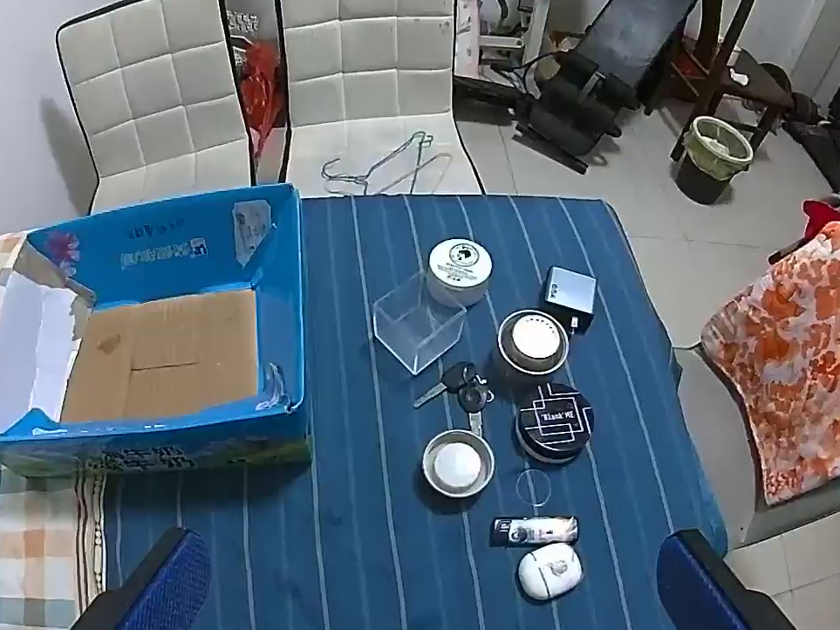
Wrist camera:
<question>Is the small metal cup to the left or right of the orange floral cover at pixel (839, 354) in the image? Return JSON.</question>
<answer>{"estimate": "left"}</answer>
<question>Is the width of the small metal cup smaller than 30 mm? Return JSON.</question>
<answer>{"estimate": false}</answer>
<question>When the white earbud case at pixel (551, 572) is moved to the orange floral cover at pixel (839, 354), does it go right or left in the photo? Return JSON.</question>
<answer>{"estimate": "right"}</answer>
<question>Is the dark square case at pixel (569, 297) down or up from the black round tin at pixel (556, 433) as it appears in the image? Return JSON.</question>
<answer>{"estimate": "up"}</answer>
<question>left or right: which way does the orange floral cover at pixel (839, 354) go to reach the white round jar? Return JSON.</question>
<answer>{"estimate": "left"}</answer>
